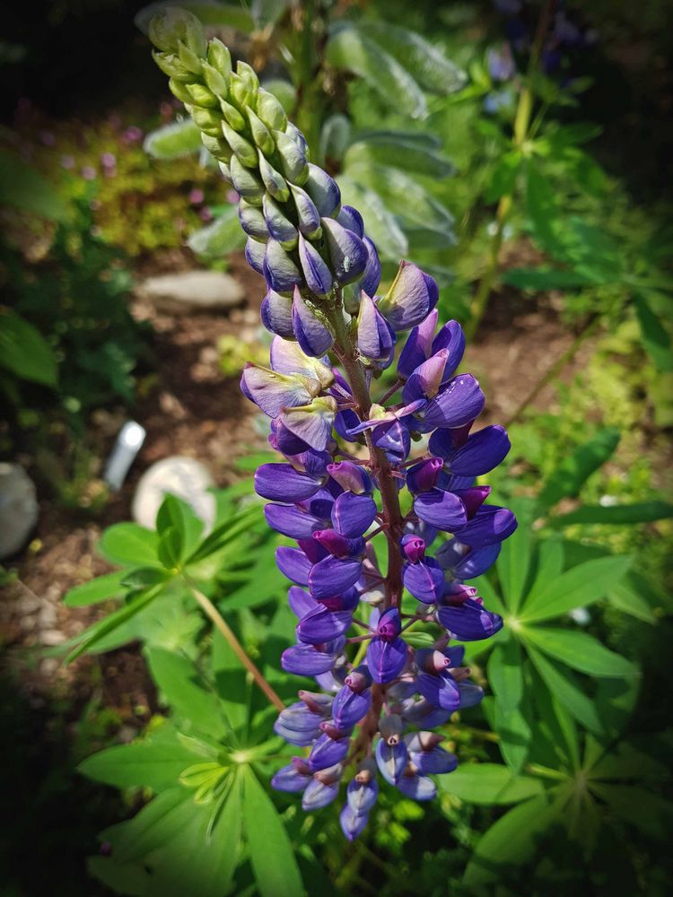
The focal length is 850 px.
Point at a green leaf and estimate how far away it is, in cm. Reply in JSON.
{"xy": [141, 762], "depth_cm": 24.1}
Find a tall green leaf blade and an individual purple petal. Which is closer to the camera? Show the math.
Tall green leaf blade: at (576, 587), depth ≈ 25.3 cm
Individual purple petal: at (472, 450), depth ≈ 17.8 cm
Depths: 17.8 < 25.3
Answer: individual purple petal
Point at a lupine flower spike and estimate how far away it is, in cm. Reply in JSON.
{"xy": [363, 473], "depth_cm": 17.8}
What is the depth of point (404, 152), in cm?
31.6
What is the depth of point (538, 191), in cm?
34.9
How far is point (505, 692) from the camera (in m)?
0.232
